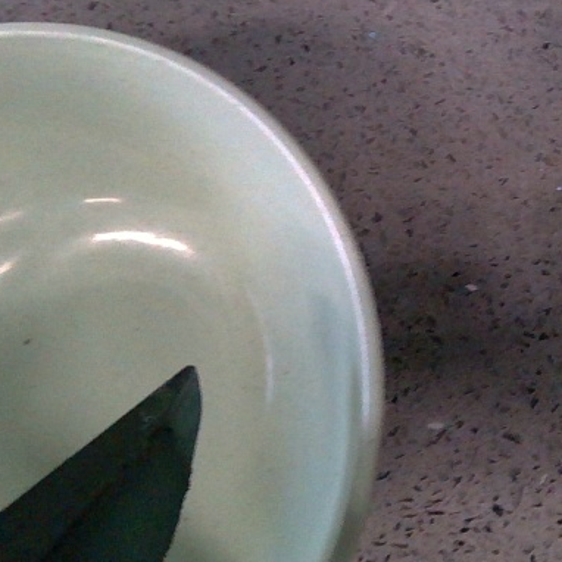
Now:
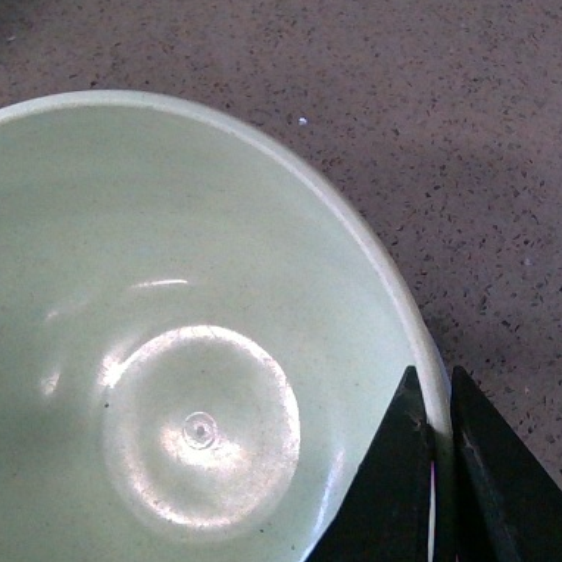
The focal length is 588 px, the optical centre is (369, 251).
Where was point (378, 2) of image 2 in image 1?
out of view
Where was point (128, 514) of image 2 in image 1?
out of view
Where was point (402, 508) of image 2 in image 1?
on the gripper
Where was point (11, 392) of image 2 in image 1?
out of view
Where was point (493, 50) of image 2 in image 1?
out of view
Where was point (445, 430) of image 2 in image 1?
on the gripper
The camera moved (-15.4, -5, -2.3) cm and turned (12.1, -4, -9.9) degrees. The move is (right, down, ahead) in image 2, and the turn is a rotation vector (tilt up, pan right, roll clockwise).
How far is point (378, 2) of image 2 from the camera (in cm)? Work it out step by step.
In image 1: out of view, so can't triangulate
Estimated depth ≈ 25.7 cm
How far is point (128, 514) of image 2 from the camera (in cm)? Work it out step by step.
In image 1: out of view, so can't triangulate
Estimated depth ≈ 14.4 cm
